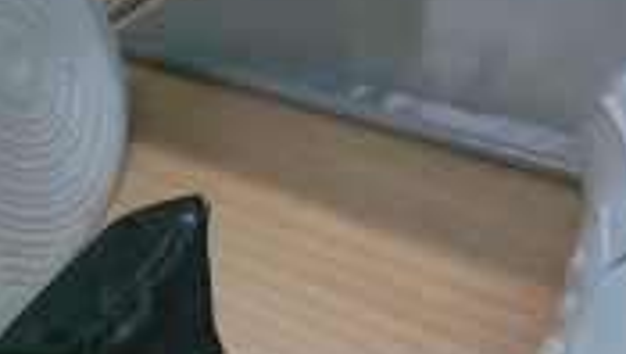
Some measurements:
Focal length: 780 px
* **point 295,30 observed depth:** 45 centimeters
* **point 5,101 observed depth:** 31 centimeters
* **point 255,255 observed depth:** 32 centimeters
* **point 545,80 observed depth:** 37 centimeters
